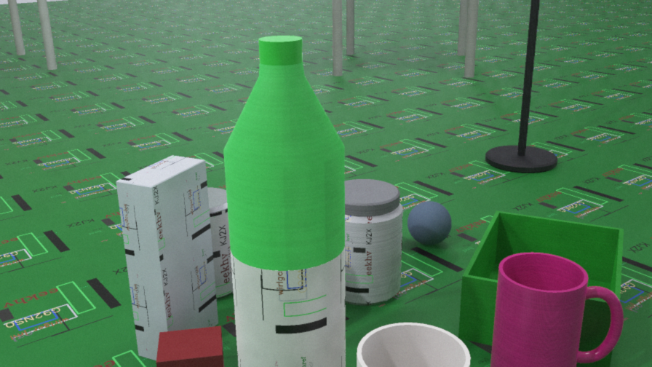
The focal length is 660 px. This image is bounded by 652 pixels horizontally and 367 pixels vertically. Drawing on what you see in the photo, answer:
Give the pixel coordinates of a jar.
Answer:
(372, 241)

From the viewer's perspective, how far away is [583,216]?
943 millimetres

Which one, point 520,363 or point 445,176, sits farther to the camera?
point 445,176

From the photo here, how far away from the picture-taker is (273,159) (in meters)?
0.443

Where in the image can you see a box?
(168, 249)

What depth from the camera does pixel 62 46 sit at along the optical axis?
8.458ft

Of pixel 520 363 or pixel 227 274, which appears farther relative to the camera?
pixel 227 274

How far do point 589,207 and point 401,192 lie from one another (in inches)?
10.94

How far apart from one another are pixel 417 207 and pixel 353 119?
649 millimetres

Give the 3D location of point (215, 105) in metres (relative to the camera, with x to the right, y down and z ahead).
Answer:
(-0.269, -0.188, 1.608)

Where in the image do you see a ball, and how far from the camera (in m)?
(429, 223), 0.831 m

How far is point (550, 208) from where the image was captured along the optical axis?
3.191 ft

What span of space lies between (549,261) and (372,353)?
0.669 feet

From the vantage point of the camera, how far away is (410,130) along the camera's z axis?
4.519 ft

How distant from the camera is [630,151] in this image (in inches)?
48.30

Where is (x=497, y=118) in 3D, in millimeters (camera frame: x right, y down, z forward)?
(378, -144, 1462)

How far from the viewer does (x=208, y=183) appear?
1092 millimetres

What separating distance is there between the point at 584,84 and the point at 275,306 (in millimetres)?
1532

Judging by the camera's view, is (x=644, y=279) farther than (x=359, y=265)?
Yes

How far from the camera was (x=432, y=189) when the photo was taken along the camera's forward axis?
3.453 feet

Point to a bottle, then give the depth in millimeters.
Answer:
(287, 219), 456 millimeters
